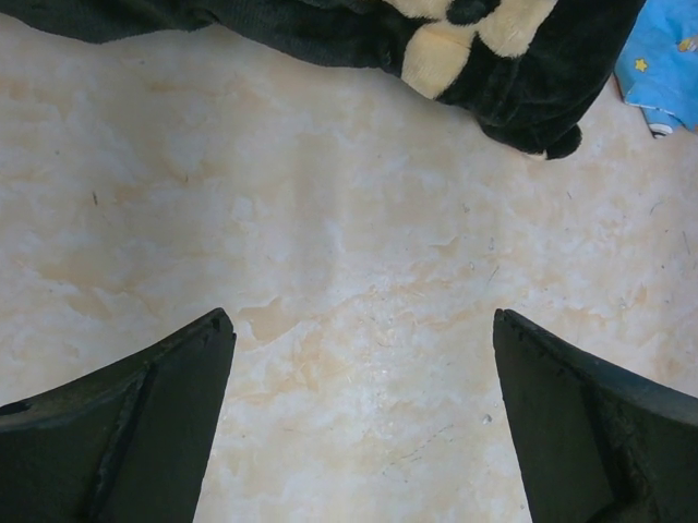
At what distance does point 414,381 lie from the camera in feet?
1.20

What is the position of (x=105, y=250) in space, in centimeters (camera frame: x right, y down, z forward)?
(-15.3, -0.7, 29.8)

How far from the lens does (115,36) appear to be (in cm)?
25.3

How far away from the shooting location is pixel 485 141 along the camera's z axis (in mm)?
379

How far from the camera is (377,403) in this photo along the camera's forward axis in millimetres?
358

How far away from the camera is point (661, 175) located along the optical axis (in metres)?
0.44

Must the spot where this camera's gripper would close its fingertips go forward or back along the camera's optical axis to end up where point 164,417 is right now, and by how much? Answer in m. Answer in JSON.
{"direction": "back", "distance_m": 0.051}

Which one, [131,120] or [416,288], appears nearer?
[131,120]

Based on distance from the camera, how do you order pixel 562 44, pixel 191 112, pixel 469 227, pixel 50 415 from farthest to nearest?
1. pixel 469 227
2. pixel 191 112
3. pixel 562 44
4. pixel 50 415

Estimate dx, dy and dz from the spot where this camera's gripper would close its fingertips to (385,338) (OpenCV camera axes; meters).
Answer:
(0.024, 0.039, 0.209)

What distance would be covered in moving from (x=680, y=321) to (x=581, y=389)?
1.520 feet

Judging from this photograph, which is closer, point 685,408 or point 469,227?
point 685,408

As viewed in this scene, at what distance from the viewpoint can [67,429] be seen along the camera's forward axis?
0.07 metres

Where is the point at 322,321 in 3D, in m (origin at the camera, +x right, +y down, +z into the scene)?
(-0.019, 0.044, 0.342)

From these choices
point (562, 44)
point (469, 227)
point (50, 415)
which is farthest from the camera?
point (469, 227)

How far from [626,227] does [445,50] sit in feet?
0.88

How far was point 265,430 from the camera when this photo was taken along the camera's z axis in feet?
1.09

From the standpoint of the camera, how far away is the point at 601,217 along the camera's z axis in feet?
1.37

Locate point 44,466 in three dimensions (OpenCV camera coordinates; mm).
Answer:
(-40, 27, 62)

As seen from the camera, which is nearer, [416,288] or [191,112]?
[191,112]

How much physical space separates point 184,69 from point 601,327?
1.319ft

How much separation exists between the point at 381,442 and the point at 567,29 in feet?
1.01

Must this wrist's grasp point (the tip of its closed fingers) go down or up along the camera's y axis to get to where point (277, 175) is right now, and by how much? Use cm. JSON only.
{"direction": "up", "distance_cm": 7.9}

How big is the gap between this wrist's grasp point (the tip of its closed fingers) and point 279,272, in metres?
0.19

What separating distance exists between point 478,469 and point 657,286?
24.7 centimetres

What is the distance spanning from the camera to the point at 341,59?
27.6 cm

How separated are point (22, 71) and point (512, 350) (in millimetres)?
315
